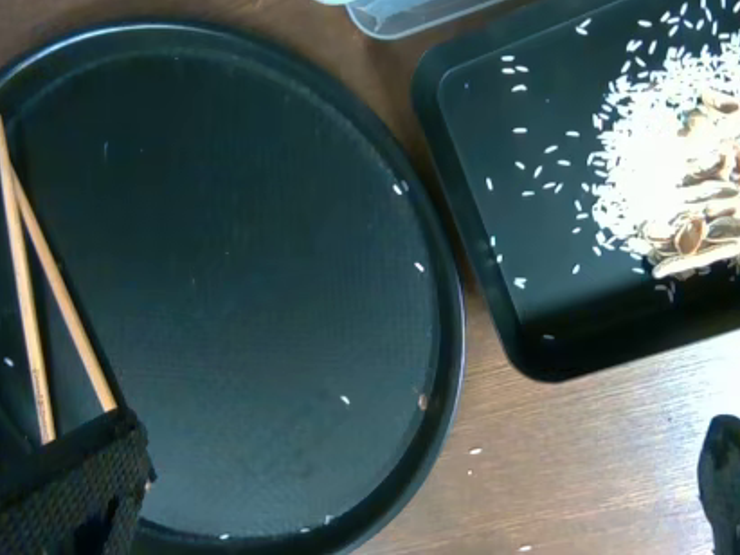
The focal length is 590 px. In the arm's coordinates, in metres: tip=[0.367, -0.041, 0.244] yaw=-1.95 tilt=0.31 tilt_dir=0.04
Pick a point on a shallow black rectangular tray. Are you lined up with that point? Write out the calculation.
Shallow black rectangular tray: at (591, 319)
Spot straight below the gripper: (478, 230)
Offset right in the picture ≈ 0.066 m
Offset up in the picture ≈ -0.051 m
Picture right, in the arm's axes = (cos(yaw), sin(yaw)) = (cos(-1.95), sin(-1.95)) = (-0.370, -0.929)
Picture up, in the arm's axes = (-sin(yaw), cos(yaw)) = (0.929, -0.370)
Move = offset right × picture right + offset up × picture up = 0.066 × (-0.370, -0.929) + (-0.051) × (0.929, -0.370) = (-0.072, -0.042) m
Target = tip + move = (0.367, -0.041) + (-0.072, -0.042) = (0.295, -0.083) m
Distance to move = √((-0.072)² + (-0.042)²) = 0.083 m
Lined up (within 0.02 m)? 0.083 ≥ 0.02, so no
